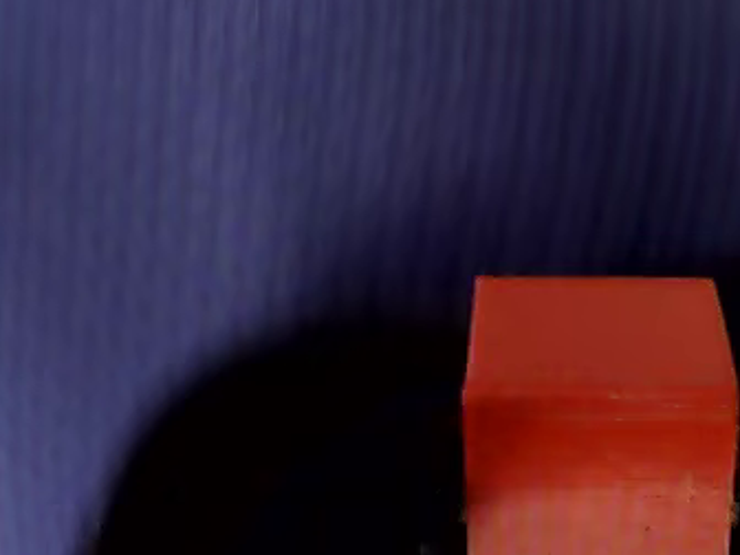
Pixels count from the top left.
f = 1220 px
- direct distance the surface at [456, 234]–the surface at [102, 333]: 9 centimetres
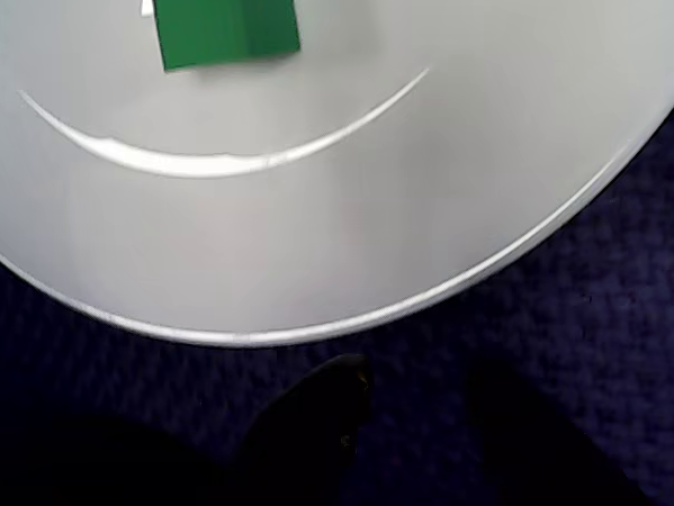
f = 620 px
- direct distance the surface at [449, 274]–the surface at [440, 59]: 4 centimetres
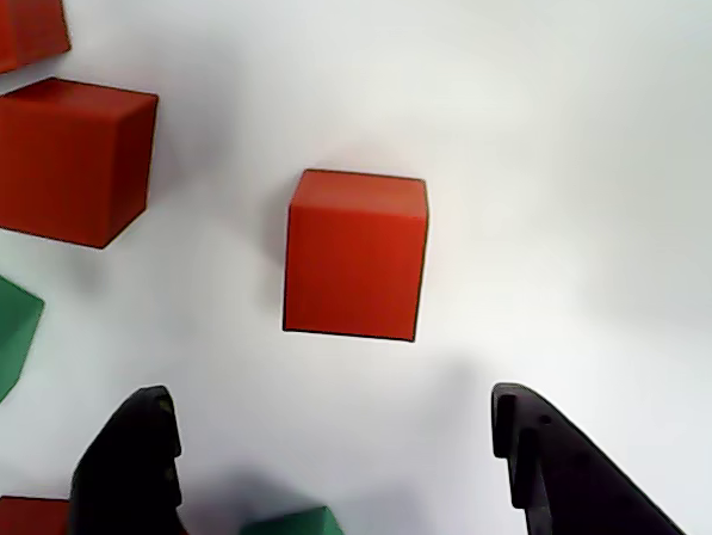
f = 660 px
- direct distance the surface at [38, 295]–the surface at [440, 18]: 9 centimetres
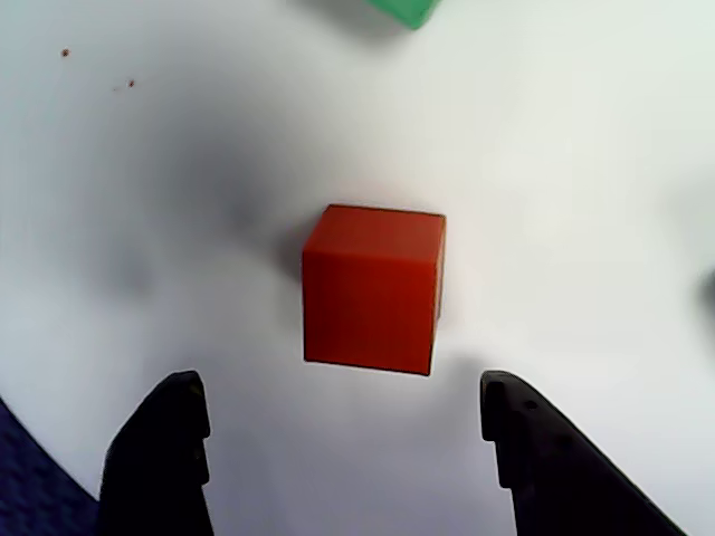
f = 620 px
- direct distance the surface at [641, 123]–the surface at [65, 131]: 10 centimetres
